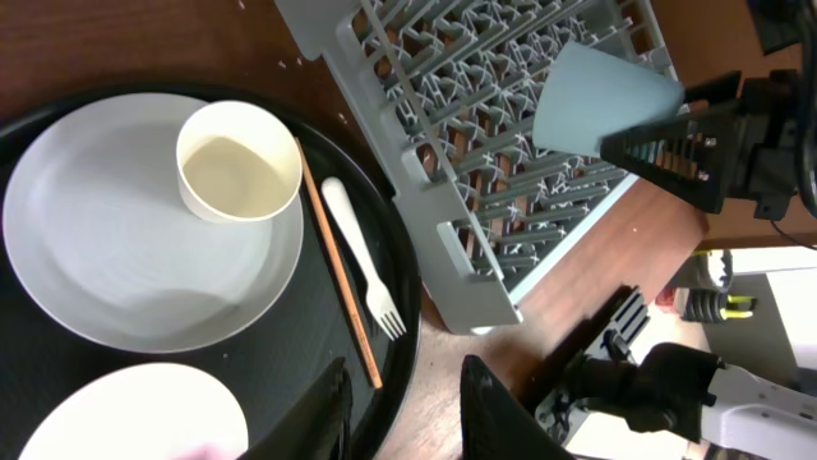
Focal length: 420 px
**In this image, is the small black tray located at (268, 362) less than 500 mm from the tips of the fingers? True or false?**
true

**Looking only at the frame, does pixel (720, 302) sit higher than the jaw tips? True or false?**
True.

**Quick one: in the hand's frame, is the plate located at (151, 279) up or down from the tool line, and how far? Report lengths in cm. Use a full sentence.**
For the arm to point straight at the plate located at (151, 279), its up/down shift in the gripper's own frame is 9 cm down.

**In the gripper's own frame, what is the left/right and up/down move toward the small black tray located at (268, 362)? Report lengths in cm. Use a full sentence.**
In the gripper's own frame, pointing the fingers straight at the small black tray located at (268, 362) calls for a shift of 11 cm left and 17 cm down.

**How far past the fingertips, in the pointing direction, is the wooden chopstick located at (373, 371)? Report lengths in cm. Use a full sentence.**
Along the gripper's pointing direction, the wooden chopstick located at (373, 371) lies ahead of the fingertips by 22 cm.

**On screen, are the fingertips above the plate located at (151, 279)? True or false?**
False.

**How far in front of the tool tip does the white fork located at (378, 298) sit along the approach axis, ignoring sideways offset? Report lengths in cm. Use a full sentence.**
To be level with the white fork located at (378, 298), the gripper must still advance 25 cm.

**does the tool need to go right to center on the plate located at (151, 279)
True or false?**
false

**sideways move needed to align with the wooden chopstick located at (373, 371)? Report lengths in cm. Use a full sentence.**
The lateral move that lines the hand up with the wooden chopstick located at (373, 371) is 3 cm left.

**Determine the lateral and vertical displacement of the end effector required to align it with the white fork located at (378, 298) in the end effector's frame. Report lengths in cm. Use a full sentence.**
The in-plane displacement from the gripper axis to the white fork located at (378, 298) amounts to 3 cm left and 16 cm down.

